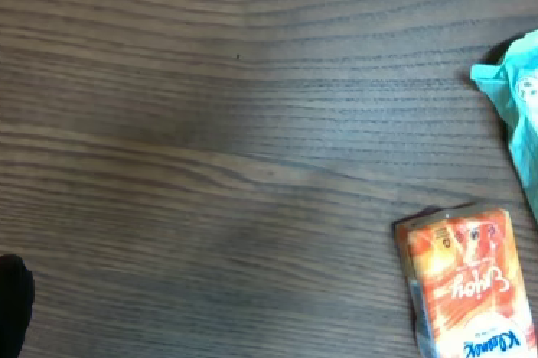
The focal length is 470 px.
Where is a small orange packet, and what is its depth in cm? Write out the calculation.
Location: (456, 243)
Edges: (413, 302), (522, 280)
Size in the image = √((522 − 413)² + (302 − 280)²) = 111 px
Real size ≈ 5.4 cm
Depth = focal length × real size / size in the image = 470 × 5.4 / 111 = 22.9 cm
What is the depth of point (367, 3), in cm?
25.7
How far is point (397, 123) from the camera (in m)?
0.26
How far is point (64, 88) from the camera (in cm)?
25.3
